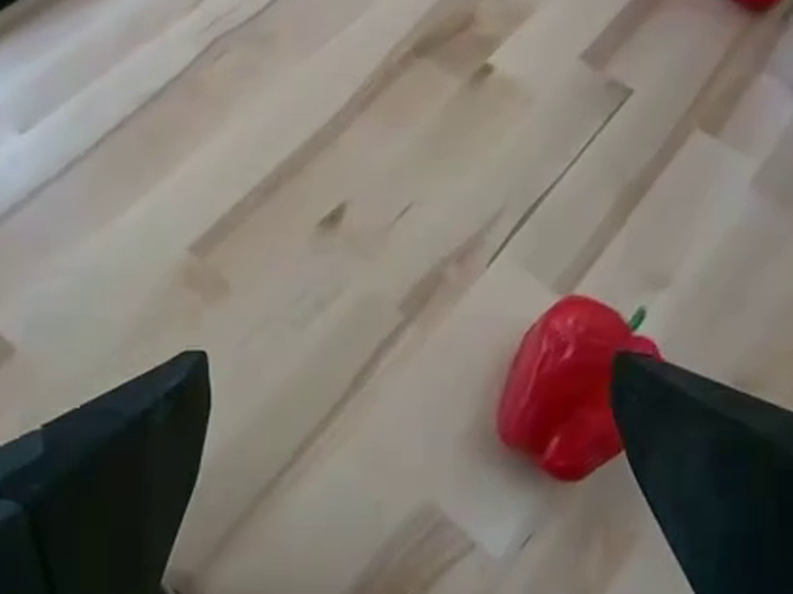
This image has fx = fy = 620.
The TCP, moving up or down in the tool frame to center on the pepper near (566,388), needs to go 3 in down.
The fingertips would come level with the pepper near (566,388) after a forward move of 5 in.
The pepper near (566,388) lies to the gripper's right.
